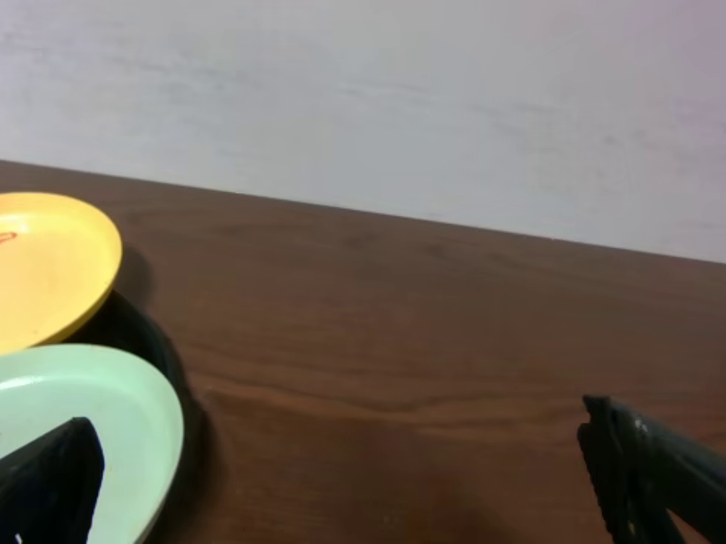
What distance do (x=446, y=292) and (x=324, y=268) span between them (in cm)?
12.1

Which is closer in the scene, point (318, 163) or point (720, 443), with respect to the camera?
point (720, 443)

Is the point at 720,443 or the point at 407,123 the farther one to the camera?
the point at 407,123

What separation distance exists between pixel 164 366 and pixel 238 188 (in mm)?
325

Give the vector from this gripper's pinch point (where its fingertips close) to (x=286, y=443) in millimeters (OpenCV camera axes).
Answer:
(-40, 70, 201)

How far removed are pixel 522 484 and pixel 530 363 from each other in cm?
12.3

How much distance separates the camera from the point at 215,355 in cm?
35.2

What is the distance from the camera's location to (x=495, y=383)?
1.239ft

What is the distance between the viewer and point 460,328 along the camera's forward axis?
1.415ft

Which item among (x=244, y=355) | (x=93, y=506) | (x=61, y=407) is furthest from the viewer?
(x=244, y=355)

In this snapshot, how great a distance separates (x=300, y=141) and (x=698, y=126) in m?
0.45

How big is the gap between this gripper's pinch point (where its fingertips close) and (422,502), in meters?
0.21

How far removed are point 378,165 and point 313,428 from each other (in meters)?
0.36

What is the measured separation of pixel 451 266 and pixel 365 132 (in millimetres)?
186

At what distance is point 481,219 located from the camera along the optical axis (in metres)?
0.63

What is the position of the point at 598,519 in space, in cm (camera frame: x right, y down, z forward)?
(3.9, 4.2, 8.5)

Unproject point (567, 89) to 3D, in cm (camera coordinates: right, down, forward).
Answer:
(22.3, -20.0, 55.1)

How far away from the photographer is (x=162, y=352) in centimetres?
33.8

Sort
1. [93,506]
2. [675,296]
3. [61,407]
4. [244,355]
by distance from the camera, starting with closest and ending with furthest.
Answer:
1. [93,506]
2. [61,407]
3. [244,355]
4. [675,296]

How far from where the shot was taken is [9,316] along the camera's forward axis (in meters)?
0.32

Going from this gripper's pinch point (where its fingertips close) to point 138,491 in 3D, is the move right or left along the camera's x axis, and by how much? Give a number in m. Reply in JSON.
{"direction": "left", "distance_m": 0.103}

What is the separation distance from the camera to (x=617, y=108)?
1.841 ft

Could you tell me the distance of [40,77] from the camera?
20.96 inches

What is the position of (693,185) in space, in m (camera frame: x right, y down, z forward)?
(0.393, -0.104, 0.610)

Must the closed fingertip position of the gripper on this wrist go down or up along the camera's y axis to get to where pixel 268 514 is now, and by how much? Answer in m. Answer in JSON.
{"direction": "down", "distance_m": 0.094}

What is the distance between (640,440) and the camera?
0.255ft
